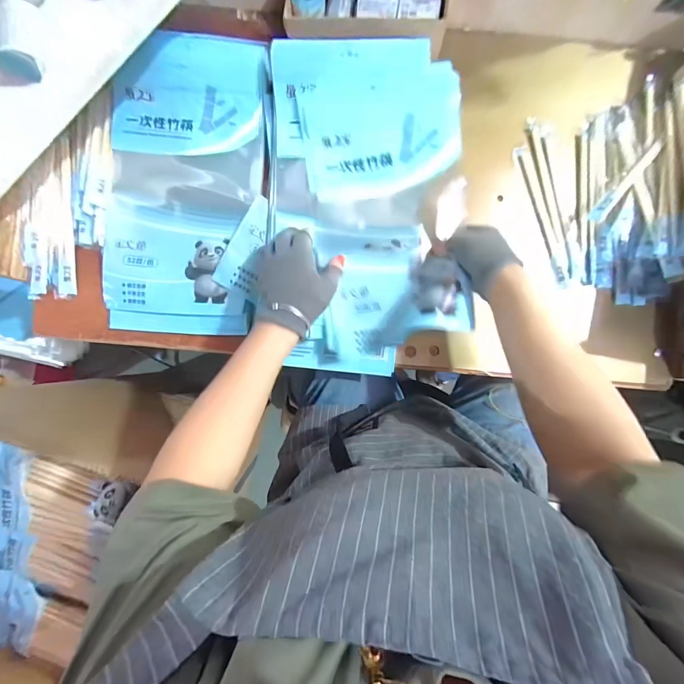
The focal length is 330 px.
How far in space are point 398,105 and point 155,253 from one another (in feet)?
1.244

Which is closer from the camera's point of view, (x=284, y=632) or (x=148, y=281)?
(x=284, y=632)

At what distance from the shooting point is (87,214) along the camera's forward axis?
1.458 ft

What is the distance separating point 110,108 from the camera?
0.444 metres

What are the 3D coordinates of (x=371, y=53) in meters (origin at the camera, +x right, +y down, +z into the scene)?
(0.037, -0.355, 0.403)

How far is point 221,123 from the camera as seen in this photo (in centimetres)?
45.6

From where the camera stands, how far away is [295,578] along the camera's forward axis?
19.6cm

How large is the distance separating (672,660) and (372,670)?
5.47 inches

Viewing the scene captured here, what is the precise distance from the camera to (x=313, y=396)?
1.699 ft

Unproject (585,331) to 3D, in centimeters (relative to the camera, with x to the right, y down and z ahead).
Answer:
(34.8, -1.5, 46.9)

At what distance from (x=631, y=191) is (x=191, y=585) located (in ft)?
2.095

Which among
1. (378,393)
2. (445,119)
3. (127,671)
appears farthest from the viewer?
(378,393)

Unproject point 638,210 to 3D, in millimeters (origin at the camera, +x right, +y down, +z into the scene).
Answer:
(394, -174, 434)

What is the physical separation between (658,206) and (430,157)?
0.304 meters

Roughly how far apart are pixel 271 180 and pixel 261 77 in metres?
0.132

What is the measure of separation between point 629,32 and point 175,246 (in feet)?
2.300

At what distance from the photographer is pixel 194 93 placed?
44.6 centimetres

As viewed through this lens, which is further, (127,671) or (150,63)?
(150,63)

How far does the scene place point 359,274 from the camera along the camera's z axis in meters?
0.451

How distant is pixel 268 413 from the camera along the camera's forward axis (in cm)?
95.9

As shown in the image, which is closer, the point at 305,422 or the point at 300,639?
the point at 300,639

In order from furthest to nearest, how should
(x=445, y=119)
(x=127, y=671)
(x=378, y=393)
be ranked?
(x=378, y=393)
(x=445, y=119)
(x=127, y=671)

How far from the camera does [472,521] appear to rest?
0.224 m
